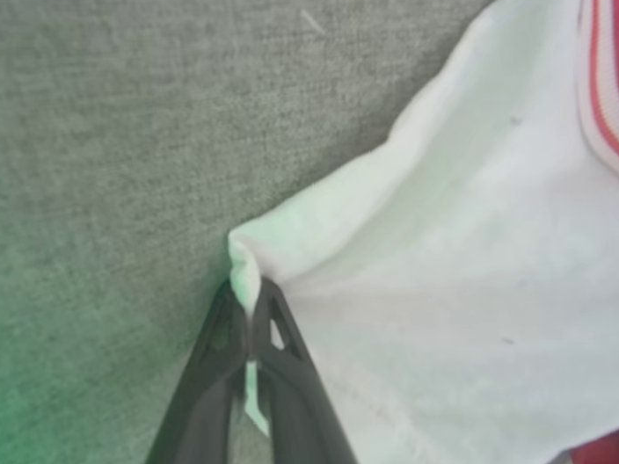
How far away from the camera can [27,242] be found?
6.5cm

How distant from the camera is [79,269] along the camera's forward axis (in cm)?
7.0

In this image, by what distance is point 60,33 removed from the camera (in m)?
0.059

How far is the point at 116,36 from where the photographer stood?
0.207ft
